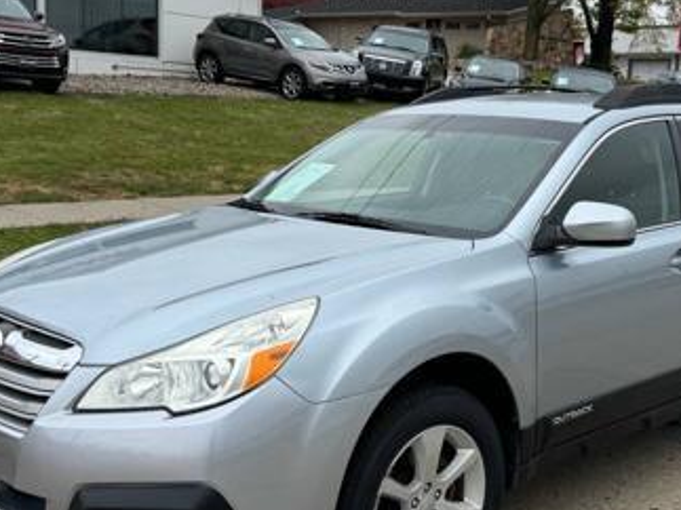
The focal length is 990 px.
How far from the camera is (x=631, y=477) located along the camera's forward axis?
4386 millimetres

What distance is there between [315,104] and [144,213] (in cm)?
1113

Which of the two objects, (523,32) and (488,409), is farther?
(523,32)

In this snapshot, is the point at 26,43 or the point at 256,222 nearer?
the point at 256,222

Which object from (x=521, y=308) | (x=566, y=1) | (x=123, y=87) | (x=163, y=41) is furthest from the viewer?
(x=566, y=1)

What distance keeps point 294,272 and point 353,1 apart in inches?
2108

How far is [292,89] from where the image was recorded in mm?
21140

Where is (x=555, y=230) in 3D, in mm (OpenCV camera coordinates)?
(777, -88, 3537)

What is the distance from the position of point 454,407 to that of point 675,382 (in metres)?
1.41

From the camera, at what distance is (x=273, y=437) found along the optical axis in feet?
8.91

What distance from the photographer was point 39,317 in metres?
3.07

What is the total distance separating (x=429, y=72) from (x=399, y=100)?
1.38 m

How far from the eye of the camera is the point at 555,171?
3721 mm

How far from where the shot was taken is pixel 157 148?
13698mm

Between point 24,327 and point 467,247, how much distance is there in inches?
56.2

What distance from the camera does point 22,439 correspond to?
2861 millimetres

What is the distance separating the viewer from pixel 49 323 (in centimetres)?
301

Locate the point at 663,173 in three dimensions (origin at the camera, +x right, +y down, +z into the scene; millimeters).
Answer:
(1395, -351, 4192)

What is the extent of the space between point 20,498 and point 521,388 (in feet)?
5.28

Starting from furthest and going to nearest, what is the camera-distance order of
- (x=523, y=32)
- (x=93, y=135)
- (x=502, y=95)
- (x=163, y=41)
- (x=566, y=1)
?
(x=523, y=32), (x=566, y=1), (x=163, y=41), (x=93, y=135), (x=502, y=95)

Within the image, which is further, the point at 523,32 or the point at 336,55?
the point at 523,32

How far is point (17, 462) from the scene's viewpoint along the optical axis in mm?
2866

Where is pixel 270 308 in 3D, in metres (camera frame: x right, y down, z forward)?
(-0.20, 0.15, 2.89)
